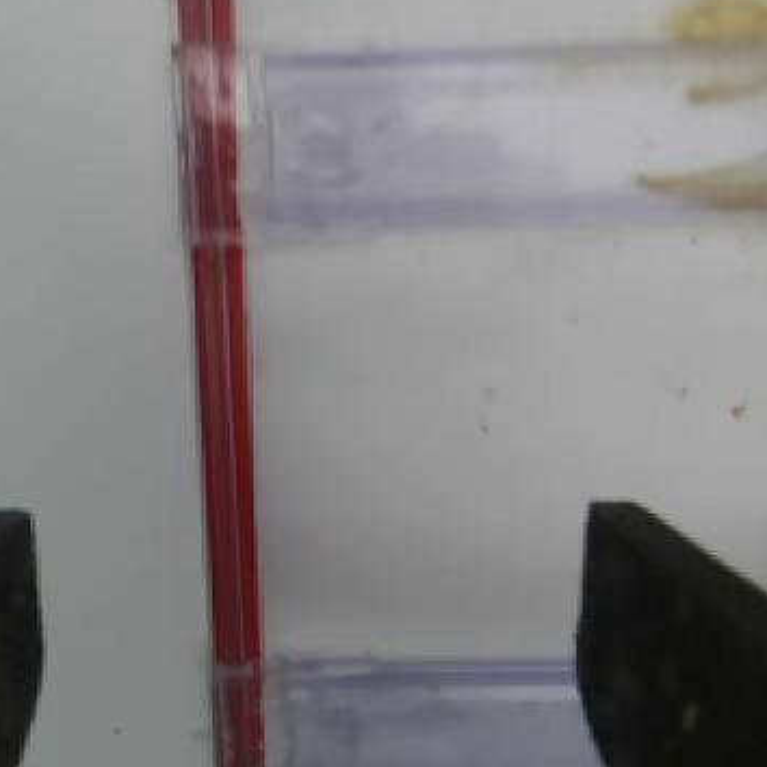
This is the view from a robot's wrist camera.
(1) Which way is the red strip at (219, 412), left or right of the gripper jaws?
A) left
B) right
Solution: A)
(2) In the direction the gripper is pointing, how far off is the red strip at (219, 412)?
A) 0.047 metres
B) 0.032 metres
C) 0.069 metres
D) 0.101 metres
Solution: D)
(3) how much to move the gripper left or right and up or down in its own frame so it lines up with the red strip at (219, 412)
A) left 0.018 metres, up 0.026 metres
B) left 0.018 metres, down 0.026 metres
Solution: B)
